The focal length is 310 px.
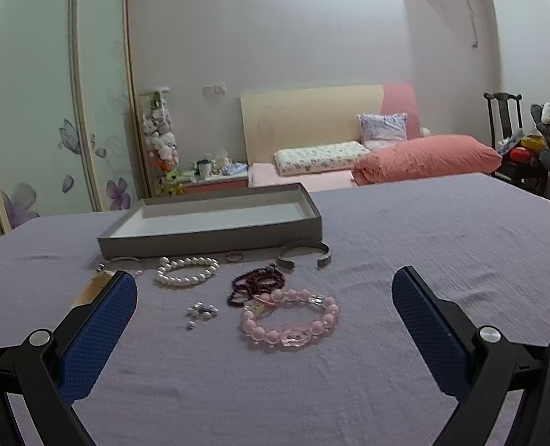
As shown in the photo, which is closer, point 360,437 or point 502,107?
point 360,437

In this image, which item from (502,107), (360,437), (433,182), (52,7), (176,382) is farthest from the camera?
(502,107)

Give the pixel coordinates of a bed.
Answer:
(366, 158)

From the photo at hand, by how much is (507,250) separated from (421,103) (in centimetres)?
252.5

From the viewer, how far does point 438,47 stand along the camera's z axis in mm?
2191

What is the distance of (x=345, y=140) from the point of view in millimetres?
2352

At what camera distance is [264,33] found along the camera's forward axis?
2102mm

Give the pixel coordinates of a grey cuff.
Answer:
(306, 253)

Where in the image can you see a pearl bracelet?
[187, 270]

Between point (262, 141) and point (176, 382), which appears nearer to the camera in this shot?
point (176, 382)

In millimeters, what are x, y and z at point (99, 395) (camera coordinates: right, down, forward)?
(-130, 138, 181)

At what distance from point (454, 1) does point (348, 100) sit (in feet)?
5.441

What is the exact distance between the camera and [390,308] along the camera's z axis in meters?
0.262

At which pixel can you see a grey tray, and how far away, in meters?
[216,243], 0.405 meters

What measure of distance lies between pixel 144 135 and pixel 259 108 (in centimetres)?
91.1

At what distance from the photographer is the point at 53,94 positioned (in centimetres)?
116.5

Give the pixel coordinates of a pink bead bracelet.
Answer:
[291, 320]

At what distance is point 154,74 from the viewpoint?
214.3 cm

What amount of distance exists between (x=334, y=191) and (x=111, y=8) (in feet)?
7.467

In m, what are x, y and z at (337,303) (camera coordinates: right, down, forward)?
(0.058, 0.077, 0.282)

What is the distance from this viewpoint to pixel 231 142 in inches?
93.54

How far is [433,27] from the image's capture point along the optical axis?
2.124m
